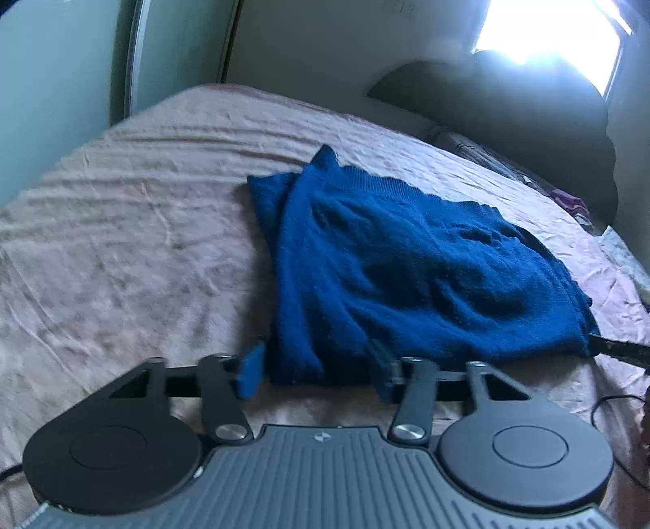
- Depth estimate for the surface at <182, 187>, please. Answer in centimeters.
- 24.6cm
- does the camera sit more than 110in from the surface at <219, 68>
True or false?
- false
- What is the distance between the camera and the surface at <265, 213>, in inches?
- 9.4in
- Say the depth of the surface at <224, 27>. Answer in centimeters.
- 97.1cm
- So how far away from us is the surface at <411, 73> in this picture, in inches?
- 46.3in
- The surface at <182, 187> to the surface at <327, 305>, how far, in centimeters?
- 17.7cm
